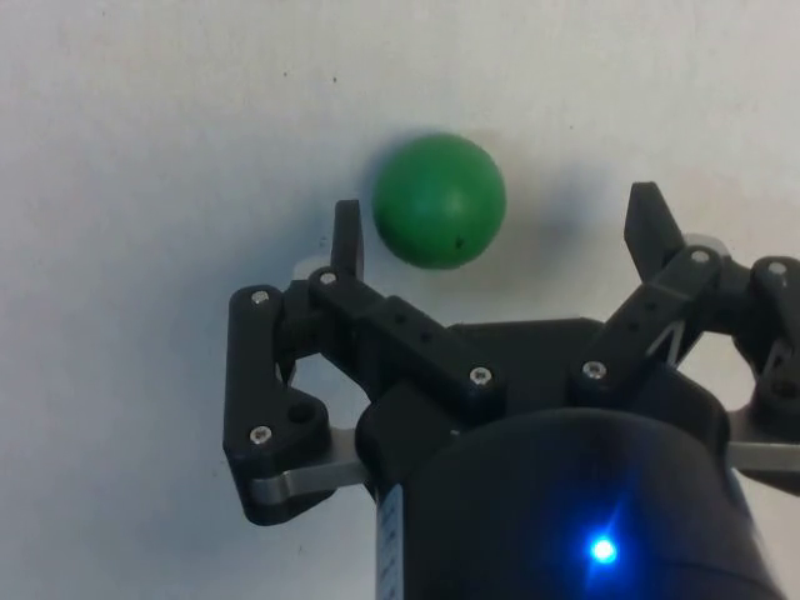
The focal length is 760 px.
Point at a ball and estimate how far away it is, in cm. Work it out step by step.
Location: (439, 199)
Opposite edges: (440, 133), (440, 269)
Span in the image = 269 - 133 = 136 px
Actual span ≈ 4.4 cm
Distance = focal length × actual span / span in the image = 760 × 4.4 / 136 = 24.6 cm
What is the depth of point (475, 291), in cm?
30.2
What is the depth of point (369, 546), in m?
0.404
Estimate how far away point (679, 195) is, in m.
0.279
